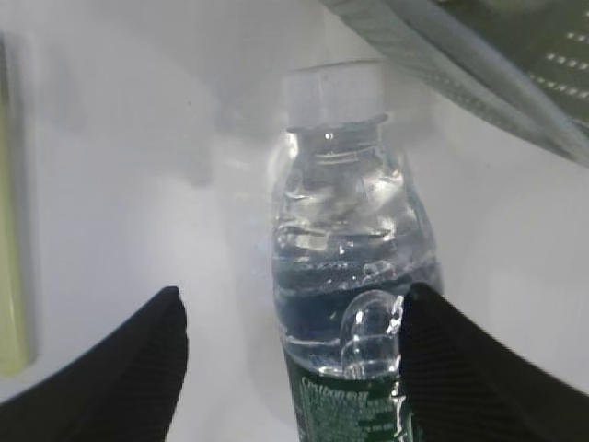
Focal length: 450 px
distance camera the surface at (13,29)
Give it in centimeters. 15.1
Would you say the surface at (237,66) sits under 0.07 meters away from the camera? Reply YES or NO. NO
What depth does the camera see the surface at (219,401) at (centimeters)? 20.3
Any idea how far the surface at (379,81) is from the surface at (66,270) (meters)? 0.141
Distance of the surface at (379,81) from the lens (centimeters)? 17.4
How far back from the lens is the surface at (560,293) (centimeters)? 21.4
